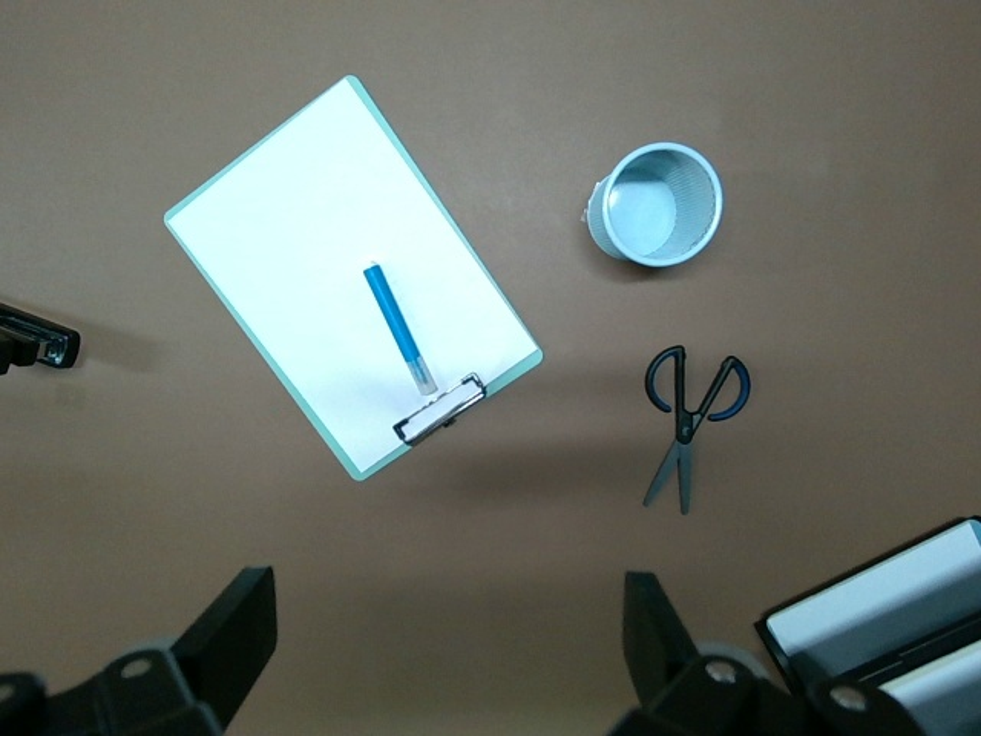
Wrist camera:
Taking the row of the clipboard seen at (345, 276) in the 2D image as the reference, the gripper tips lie below it.
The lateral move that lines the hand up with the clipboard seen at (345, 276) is 124mm left.
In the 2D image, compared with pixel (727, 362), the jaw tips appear lower.
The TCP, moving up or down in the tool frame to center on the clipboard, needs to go 101mm up.
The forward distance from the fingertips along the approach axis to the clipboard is 404mm.
